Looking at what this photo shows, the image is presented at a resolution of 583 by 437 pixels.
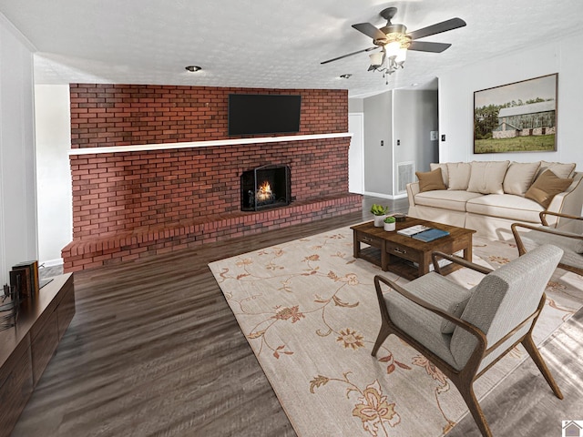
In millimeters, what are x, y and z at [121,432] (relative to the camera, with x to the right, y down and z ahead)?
(-817, 1032, 1488)

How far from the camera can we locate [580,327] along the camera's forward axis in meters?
2.13

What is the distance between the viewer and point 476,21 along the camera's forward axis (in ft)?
10.3

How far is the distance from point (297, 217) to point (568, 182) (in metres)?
3.72

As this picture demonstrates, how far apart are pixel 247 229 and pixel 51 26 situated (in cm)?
333

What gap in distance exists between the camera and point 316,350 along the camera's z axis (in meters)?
2.04

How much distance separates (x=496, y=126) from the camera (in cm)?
494

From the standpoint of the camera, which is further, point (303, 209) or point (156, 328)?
point (303, 209)

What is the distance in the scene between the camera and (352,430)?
56.9 inches

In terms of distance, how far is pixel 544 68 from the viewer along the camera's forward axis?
4309 mm

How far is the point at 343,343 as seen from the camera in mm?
2090

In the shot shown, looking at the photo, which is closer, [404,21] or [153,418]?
[153,418]

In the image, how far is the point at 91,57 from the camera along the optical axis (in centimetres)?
329

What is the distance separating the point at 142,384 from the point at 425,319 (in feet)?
5.39

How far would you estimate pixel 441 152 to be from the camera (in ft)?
19.4

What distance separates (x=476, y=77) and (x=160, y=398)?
240 inches

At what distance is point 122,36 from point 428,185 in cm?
453

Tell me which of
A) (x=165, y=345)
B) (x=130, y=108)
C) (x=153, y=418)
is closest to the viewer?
(x=153, y=418)

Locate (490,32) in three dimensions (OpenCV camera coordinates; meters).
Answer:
(2.24, -2.10, 3.49)

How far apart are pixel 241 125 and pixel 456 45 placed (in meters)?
3.28

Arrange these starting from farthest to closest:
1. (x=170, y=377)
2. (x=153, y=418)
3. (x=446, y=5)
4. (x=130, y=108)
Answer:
(x=130, y=108) > (x=446, y=5) > (x=170, y=377) > (x=153, y=418)

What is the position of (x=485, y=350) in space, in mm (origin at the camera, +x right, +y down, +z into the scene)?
(815, 555, 1304)
